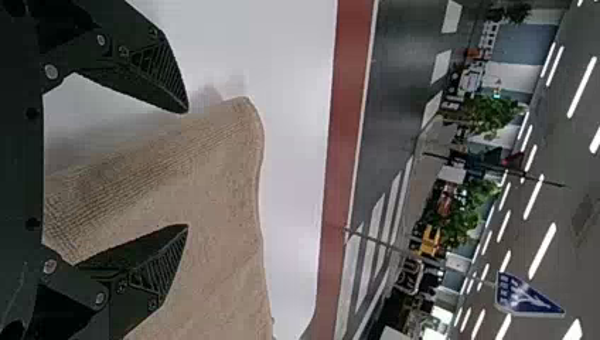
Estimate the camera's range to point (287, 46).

About 35 centimetres

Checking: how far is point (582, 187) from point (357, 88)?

About 458 centimetres

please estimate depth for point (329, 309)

About 394 centimetres

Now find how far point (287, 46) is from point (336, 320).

About 477 centimetres

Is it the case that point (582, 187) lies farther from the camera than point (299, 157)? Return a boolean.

True

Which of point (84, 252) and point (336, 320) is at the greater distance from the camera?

Point (336, 320)

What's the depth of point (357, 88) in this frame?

About 280 centimetres

